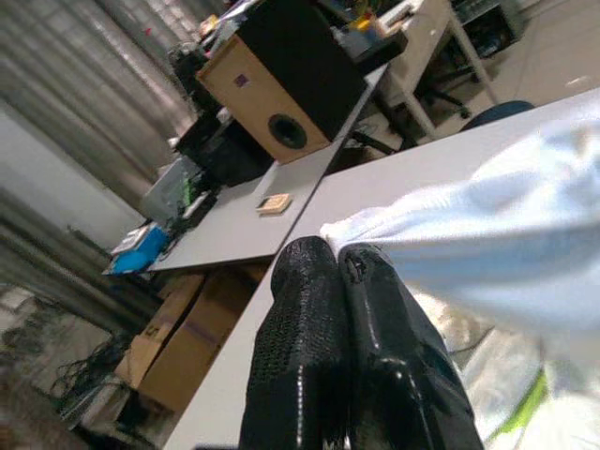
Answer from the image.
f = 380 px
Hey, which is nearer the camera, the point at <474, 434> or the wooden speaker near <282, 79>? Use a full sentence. Measured from the camera, the closer of the point at <474, 434> and the wooden speaker near <282, 79> is the point at <474, 434>.
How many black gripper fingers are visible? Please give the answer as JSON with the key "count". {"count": 2}
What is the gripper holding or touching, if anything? A pale, whitish-blue cloth
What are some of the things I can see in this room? Speaker, tables, cloth, cardboard box, curtains
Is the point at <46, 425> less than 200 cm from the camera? yes
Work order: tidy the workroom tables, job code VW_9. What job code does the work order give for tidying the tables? The job code is VW_9.
